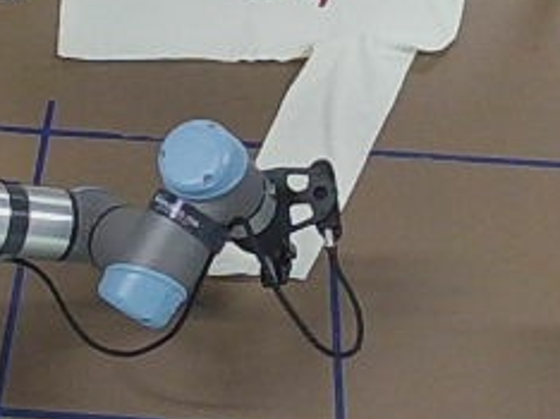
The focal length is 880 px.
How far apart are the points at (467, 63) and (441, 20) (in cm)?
8.6
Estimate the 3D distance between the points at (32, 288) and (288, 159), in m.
0.392
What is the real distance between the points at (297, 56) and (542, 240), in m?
0.427
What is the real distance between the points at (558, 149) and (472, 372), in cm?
37.6
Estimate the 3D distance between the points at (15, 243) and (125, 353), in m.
0.263
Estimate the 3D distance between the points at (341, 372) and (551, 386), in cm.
24.7
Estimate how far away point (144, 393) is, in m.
1.034
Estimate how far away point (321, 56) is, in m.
1.311
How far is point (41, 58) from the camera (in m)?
1.335
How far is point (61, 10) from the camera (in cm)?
138.9
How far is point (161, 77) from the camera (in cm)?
131.2
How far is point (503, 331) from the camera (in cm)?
108.3
